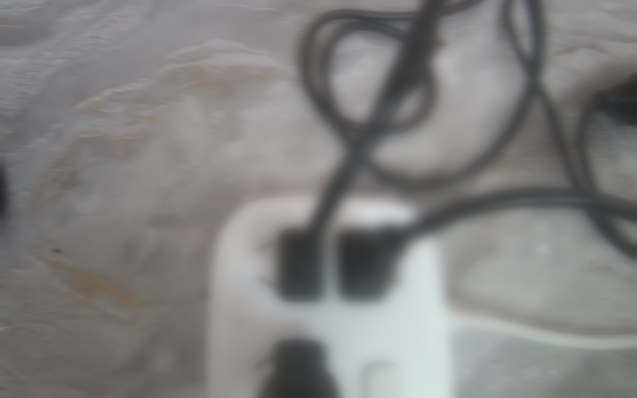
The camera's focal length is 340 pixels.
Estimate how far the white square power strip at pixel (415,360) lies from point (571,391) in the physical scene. It's about 9.5 cm.
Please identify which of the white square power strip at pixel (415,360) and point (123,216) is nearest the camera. The white square power strip at pixel (415,360).
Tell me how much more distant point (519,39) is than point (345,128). Close to 3.5 cm.
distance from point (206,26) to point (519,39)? Roughly 19.1 cm in a straight line.
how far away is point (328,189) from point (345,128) About 9.8 cm, straight-line.
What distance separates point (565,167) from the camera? I'd estimate 20.0 cm.
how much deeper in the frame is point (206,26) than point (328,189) About 9.9 cm further away.
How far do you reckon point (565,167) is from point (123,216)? Best guess: 24.0 cm.
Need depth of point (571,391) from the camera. The depth is 16.9 cm.
